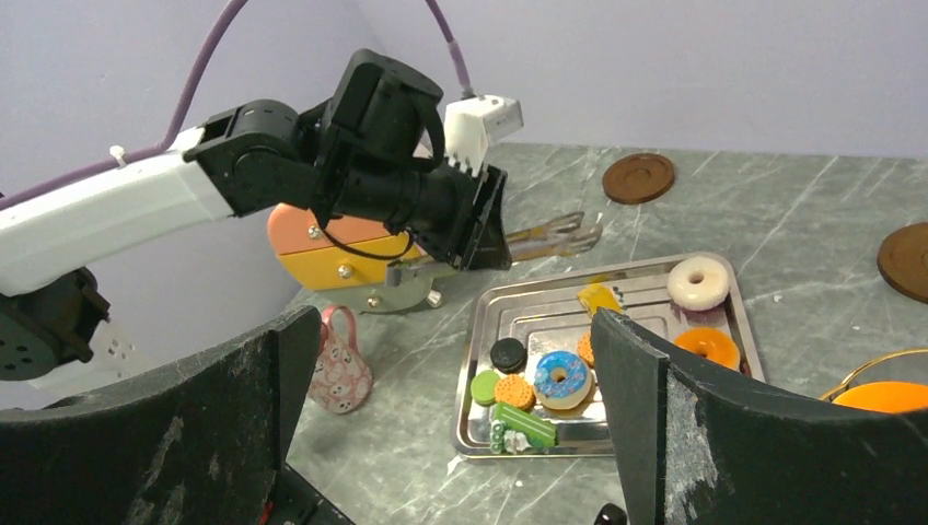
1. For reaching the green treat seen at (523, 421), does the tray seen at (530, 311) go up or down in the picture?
down
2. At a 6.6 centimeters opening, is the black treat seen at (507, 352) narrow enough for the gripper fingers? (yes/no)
Yes
